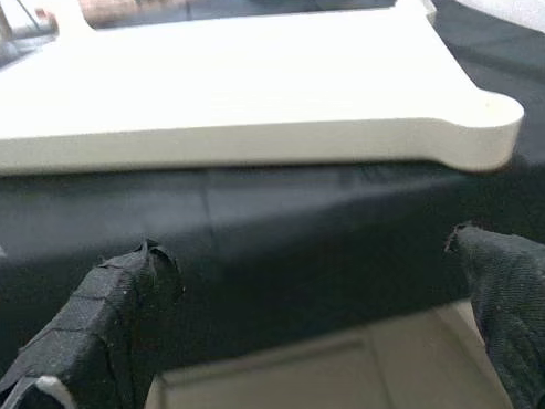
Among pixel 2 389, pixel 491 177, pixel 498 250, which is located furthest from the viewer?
pixel 491 177

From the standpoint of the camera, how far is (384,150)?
0.306 meters

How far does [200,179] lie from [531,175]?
0.229 meters

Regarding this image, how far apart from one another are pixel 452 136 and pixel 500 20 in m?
0.461

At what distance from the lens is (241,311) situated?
30.0 centimetres

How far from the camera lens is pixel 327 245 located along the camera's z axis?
0.292 m

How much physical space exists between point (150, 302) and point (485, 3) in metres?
0.834

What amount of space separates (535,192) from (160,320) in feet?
0.941

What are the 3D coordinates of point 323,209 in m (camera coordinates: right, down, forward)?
(0.033, 0.004, 0.290)

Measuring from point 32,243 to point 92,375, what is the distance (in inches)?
10.17

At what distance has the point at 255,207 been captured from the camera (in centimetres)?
29.6

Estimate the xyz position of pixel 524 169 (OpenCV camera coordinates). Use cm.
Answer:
(16.7, -2.3, 29.3)

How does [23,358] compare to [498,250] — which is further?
[498,250]

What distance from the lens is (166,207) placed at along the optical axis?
0.309 m

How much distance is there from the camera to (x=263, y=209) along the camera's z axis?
0.960ft

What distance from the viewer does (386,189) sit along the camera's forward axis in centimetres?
29.5

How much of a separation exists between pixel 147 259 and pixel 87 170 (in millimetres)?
292

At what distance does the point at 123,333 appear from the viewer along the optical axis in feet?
0.252

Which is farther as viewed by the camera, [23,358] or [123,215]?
[123,215]

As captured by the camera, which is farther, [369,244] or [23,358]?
[369,244]

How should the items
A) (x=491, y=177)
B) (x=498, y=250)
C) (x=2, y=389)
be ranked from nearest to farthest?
(x=2, y=389) < (x=498, y=250) < (x=491, y=177)

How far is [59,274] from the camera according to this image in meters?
0.285

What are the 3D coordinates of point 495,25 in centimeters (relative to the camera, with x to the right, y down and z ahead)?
(31.0, -24.8, 61.7)
